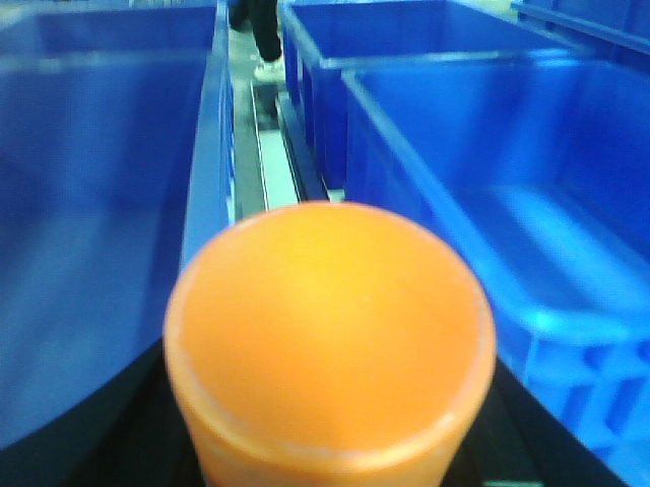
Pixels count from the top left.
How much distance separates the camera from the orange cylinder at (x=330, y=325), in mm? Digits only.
74
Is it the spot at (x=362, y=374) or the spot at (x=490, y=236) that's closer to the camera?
spot at (x=362, y=374)
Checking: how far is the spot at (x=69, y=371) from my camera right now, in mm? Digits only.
389
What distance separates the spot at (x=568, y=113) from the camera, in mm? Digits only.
602
